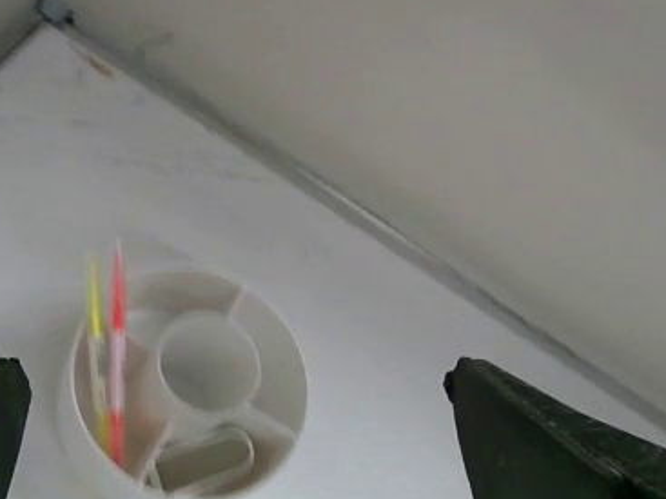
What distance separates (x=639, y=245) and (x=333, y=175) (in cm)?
26.9

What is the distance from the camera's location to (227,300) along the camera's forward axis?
465 millimetres

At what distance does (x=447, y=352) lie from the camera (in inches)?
25.35

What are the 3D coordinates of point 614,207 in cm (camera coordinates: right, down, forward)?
(22.2, -3.2, 58.8)

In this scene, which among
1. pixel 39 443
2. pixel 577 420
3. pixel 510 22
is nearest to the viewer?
pixel 577 420

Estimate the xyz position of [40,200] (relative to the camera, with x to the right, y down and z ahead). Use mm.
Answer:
(-222, -37, 525)

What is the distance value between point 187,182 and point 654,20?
358 millimetres

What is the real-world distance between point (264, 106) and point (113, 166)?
0.150 metres

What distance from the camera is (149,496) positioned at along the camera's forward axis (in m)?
0.373

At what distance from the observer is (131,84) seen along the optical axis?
2.032 feet

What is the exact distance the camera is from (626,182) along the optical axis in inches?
22.32

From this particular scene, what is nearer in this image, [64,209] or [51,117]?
[64,209]

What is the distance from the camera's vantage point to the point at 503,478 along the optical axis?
12.0cm

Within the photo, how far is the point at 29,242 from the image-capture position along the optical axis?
1.657 feet

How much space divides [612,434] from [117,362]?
34.1cm

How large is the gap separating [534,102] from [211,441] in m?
0.338

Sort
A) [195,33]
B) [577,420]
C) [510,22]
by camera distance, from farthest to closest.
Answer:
[195,33], [510,22], [577,420]

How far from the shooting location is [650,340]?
2.231 feet

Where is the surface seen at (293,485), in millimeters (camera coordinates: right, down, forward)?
(-30, 174, 513)

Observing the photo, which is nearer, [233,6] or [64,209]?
[64,209]

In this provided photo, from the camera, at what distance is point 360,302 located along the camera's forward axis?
0.625 m

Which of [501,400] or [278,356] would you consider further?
[278,356]

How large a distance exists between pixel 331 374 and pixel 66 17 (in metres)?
0.401
